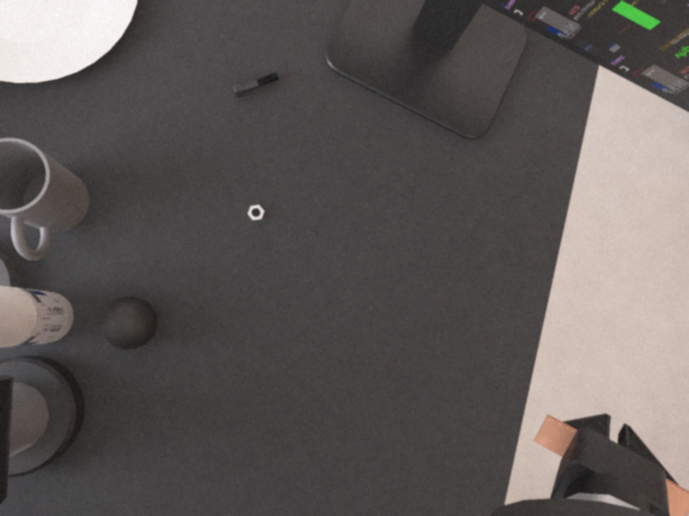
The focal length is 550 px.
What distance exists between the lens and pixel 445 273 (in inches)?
25.45

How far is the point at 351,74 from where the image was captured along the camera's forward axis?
2.128 feet

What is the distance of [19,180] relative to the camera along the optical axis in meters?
0.57

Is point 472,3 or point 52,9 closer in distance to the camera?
point 472,3

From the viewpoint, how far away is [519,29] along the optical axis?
0.68 meters

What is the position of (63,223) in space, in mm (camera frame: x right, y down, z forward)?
(-293, -36, 572)

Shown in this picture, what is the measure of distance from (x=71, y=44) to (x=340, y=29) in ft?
1.00

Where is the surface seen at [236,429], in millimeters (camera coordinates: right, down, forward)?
(-118, 187, 597)

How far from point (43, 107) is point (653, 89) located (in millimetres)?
653

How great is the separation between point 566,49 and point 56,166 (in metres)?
0.61

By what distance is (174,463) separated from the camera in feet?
1.92

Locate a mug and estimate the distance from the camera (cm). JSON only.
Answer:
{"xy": [25, 186], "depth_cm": 58.9}

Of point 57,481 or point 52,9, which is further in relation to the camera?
point 52,9

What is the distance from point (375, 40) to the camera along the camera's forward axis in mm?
657

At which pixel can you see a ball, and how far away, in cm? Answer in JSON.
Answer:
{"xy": [129, 322], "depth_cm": 54.4}

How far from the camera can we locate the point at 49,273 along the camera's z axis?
59.1cm

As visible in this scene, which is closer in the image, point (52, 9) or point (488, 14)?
point (52, 9)

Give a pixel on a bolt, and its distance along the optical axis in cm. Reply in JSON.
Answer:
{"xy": [253, 84], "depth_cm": 63.0}

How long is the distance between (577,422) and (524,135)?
0.38 m

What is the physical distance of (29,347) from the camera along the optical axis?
58.0 cm
